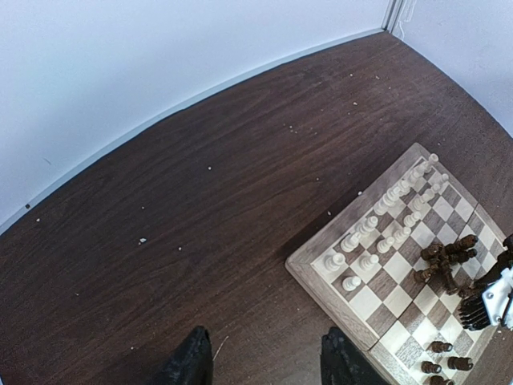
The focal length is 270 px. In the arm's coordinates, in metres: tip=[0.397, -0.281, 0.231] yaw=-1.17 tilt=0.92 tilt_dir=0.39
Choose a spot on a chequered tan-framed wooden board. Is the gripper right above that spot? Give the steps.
Chequered tan-framed wooden board: at (394, 314)
Spot straight below the gripper: (263, 335)
Error right in the image ≈ 0.152 m
Error up in the image ≈ 0.015 m
Image right, in the arm's axes = (cos(yaw), sin(yaw)) = (cos(-1.17), sin(-1.17)) = (0.390, -0.921)
Image up, in the arm's axes = (-sin(yaw), cos(yaw)) = (0.921, 0.390)
Move = error right × image right + error up × image up = 0.152 × (0.390, -0.921) + 0.015 × (0.921, 0.390) = (0.073, -0.134) m
Goal = tip + move = (0.397, -0.281) + (0.073, -0.134) = (0.470, -0.415) m
Distance to move = √(0.073² + (-0.134)²) = 0.153 m
Lined up (within 0.02 m)? 0.153 ≥ 0.02, so no
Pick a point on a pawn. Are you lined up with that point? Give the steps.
Pawn: at (383, 245)
Spot straight below the gripper: (263, 335)
Error right in the image ≈ 0.139 m
Error up in the image ≈ 0.097 m
Image right, in the arm's axes = (cos(yaw), sin(yaw)) = (cos(-1.17), sin(-1.17)) = (0.390, -0.921)
Image up, in the arm's axes = (-sin(yaw), cos(yaw)) = (0.921, 0.390)
Move = error right × image right + error up × image up = 0.139 × (0.390, -0.921) + 0.097 × (0.921, 0.390) = (0.144, -0.090) m
Goal = tip + move = (0.397, -0.281) + (0.144, -0.090) = (0.541, -0.371) m
Distance to move = √(0.144² + (-0.090)²) = 0.170 m
Lined up (within 0.02 m)? 0.170 ≥ 0.02, so no
